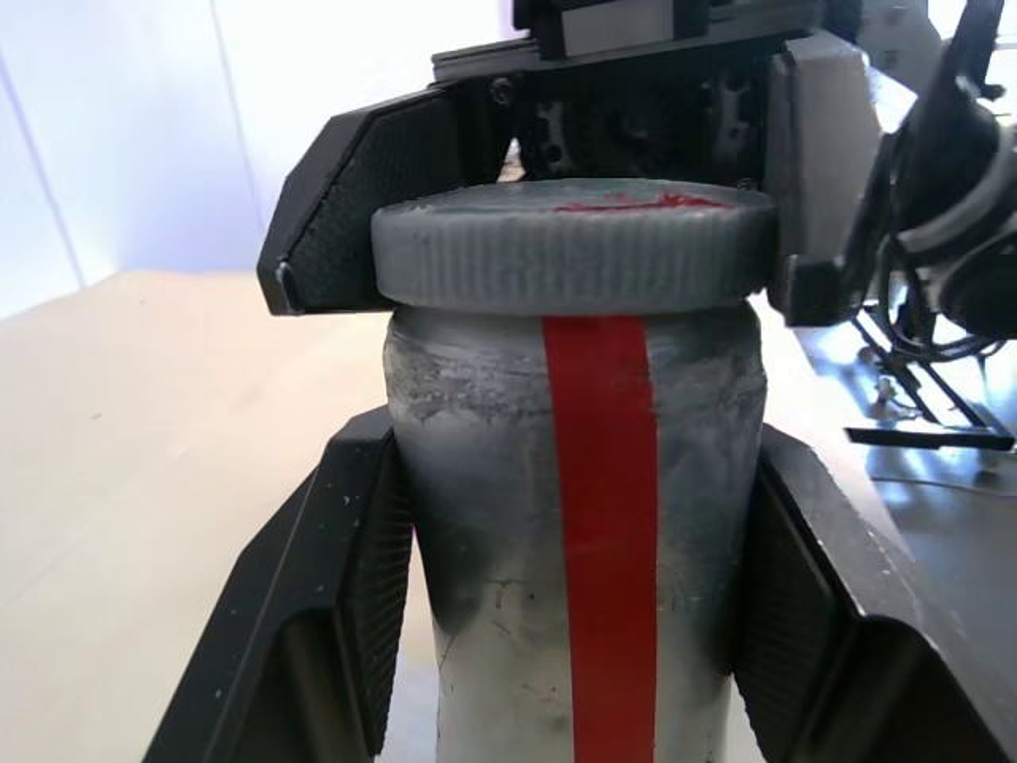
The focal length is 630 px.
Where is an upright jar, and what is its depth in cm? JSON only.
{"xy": [576, 542], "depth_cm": 6.7}
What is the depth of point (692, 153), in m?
0.12
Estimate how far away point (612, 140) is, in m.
0.12
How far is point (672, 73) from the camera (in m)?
0.11
